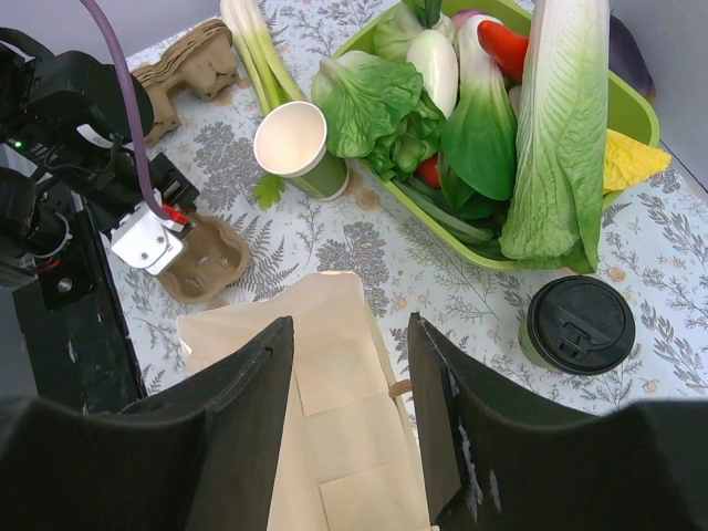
Q1. Which one is less deep in the scene, the lidless green cup or the takeout coffee?
A1. the takeout coffee

Q2. Estimate the takeout coffee's real width, not how big it looks in the image.
A2. about 9.0 centimetres

